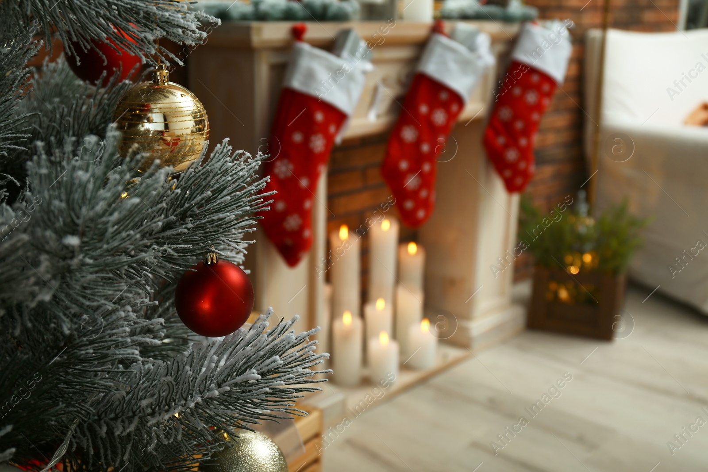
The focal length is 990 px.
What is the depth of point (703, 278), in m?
2.912
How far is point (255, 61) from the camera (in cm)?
204.3
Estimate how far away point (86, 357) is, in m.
1.219
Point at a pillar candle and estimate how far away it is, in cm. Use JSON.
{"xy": [345, 272], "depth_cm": 250.5}
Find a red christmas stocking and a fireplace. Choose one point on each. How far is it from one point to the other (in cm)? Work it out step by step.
Red christmas stocking: pixel (305, 140), depth ~ 208.1 cm
Fireplace: pixel (359, 182), depth ~ 267.3 cm
Difference across the image ~ 12.9 cm
Depth difference = 267.3 - 208.1 = 59.2 cm
Straight-line distance = sqrt(difference across the image**2 + depth difference**2) = sqrt(12.9**2 + 59.2**2) = 60.6 cm
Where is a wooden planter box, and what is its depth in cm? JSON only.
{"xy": [575, 313], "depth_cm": 282.0}
